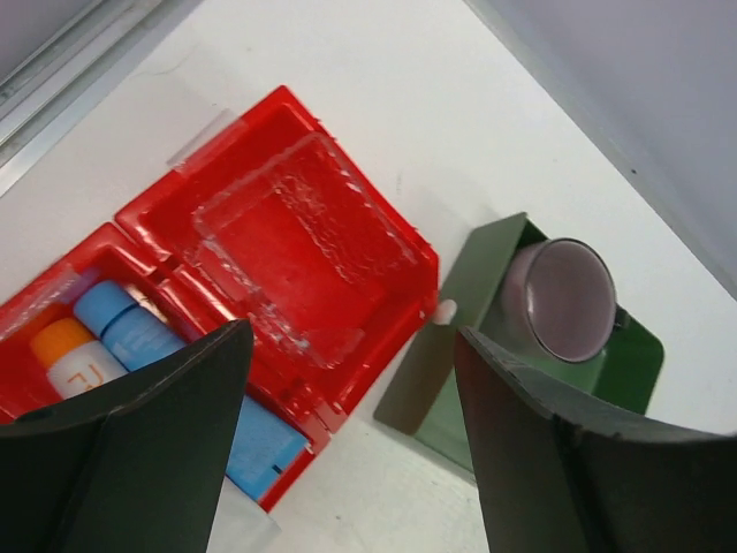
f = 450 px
The surface at 86,141 sits 11.1 in from the camera.
Of the surface at 242,446 and the surface at 666,88, the camera is closer to the surface at 242,446.
The surface at 86,141 and the surface at 242,446 sit about 8.3 in from each other.
